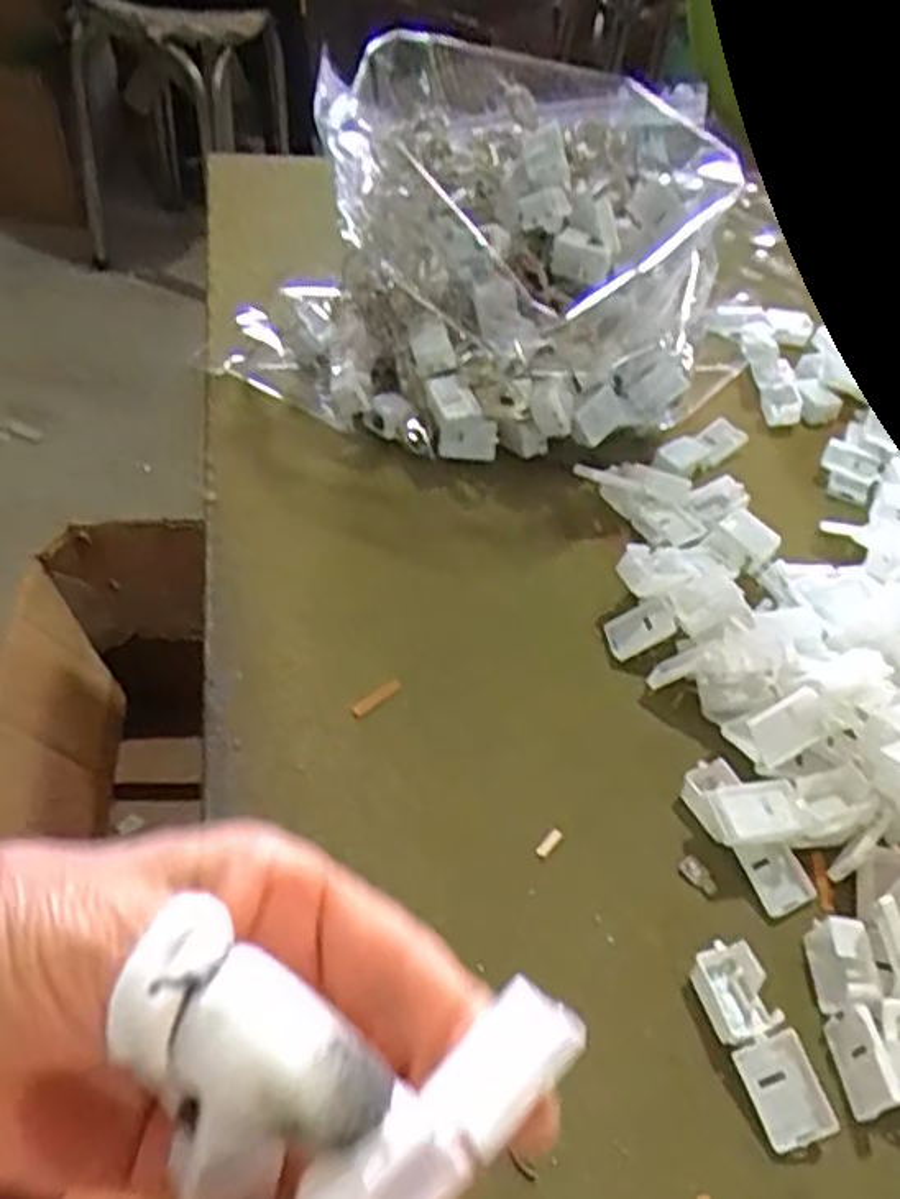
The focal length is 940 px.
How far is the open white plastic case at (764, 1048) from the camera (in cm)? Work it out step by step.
Opposite edges: (712, 942), (812, 1145)
Physical span ≈ 6.7 cm
Apparent span = √((812 − 712)² + (1145 − 942)²) = 226 px
Distance from the camera = focal length × physical span ÷ apparent span = 940 × 6.7 ÷ 226 = 27.9 cm
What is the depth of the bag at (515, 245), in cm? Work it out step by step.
Opposite edges: (242, 305), (683, 411)
Physical span ≈ 23.2 cm
Apparent span = √((683 − 242)² + (411 − 305)²) = 454 px
Distance from the camera = focal length × physical span ÷ apparent span = 940 × 23.2 ÷ 454 = 48.0 cm
